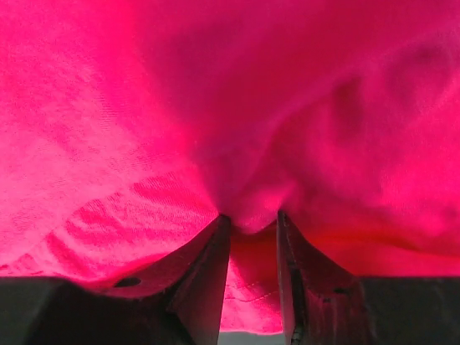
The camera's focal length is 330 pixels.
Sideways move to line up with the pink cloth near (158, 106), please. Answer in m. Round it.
0.03 to the left
